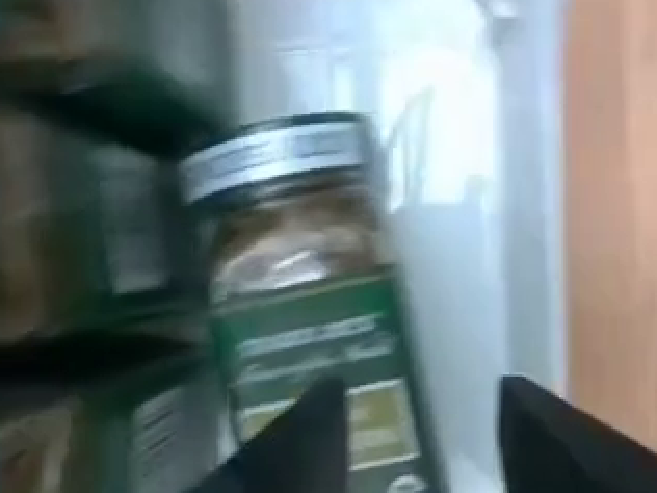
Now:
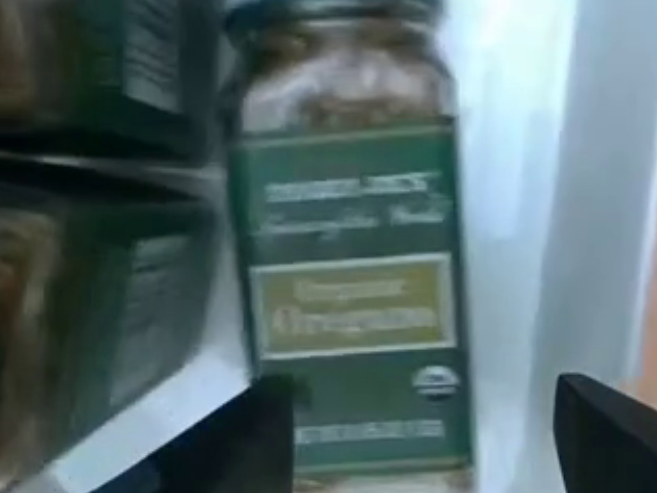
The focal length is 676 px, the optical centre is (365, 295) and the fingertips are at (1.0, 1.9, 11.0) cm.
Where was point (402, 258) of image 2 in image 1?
[361, 388]
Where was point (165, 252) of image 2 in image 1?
[165, 405]
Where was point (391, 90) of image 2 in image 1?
[335, 249]
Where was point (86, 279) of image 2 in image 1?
[96, 451]
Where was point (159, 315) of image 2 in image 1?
[170, 455]
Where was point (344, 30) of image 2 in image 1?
[287, 206]
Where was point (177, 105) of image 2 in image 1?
[165, 279]
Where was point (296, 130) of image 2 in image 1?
[261, 292]
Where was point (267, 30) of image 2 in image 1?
[225, 215]
